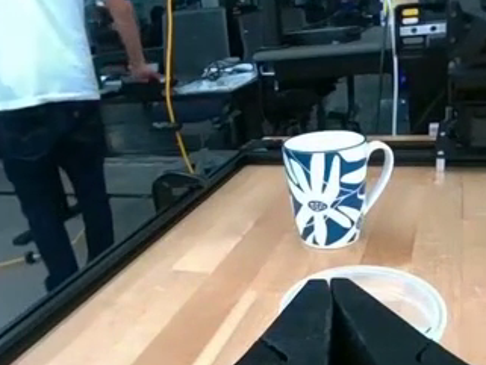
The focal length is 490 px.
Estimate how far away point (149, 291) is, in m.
0.47
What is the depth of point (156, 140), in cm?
354.2
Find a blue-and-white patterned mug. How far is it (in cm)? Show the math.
Location: (326, 188)
Edges: (338, 131), (338, 247)
Size in the image = 247 - 131 = 116 px
Physical size ~ 12.1 cm
Distance = focal length * physical size / size in the image = 490 * 12.1 / 116 = 51.1 cm
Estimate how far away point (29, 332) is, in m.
0.40
